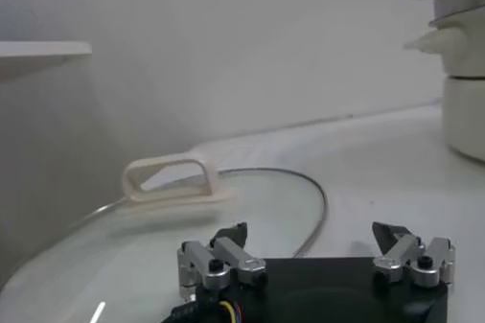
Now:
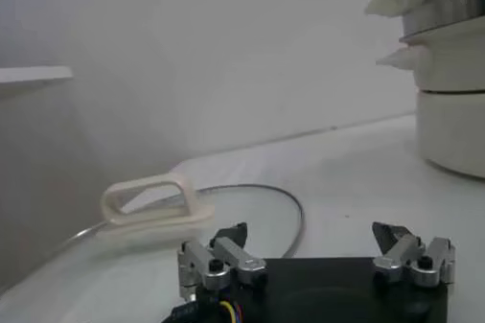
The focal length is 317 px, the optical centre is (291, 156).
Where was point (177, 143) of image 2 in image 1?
[192, 125]
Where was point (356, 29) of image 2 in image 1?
[378, 14]
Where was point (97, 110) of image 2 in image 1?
[113, 90]
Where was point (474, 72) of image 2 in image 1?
out of view
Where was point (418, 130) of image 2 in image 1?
[444, 118]
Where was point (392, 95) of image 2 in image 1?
[412, 84]
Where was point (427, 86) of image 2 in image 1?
[458, 72]
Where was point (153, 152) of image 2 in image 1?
[168, 134]
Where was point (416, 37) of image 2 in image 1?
[450, 19]
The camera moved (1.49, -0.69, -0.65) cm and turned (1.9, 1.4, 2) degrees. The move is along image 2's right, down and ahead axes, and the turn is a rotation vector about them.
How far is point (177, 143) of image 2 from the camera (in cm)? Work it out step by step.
Match in image 1: (192, 125)
Lens distortion: small
Without the rotation = (192, 125) rotated by (-1.9, -1.4, -2) degrees = (183, 139)
Disparity in x = 183 − 177 = 6 px, too small to triangulate
Estimated depth ≈ 71.4 cm
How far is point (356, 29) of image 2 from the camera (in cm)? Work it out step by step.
Match in image 1: (378, 14)
Lens distortion: small
Without the rotation = (378, 14) rotated by (-1.9, -1.4, -2) degrees = (364, 25)
Disparity in x = 364 − 356 = 8 px, too small to triangulate
Estimated depth ≈ 64.9 cm
